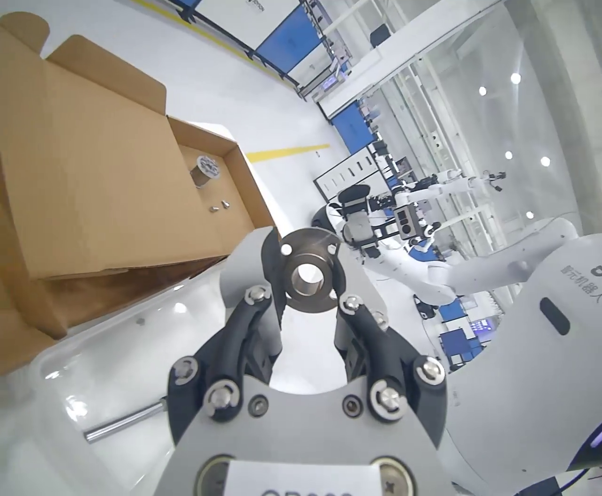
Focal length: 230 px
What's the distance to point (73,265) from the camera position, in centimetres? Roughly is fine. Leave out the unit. 20
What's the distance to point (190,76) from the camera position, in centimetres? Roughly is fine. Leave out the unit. 181
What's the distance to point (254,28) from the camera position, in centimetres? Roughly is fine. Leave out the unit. 260
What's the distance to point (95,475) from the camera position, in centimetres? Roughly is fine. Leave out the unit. 22
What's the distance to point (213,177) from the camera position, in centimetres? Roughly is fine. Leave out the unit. 52
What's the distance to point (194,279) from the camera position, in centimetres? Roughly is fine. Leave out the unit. 36
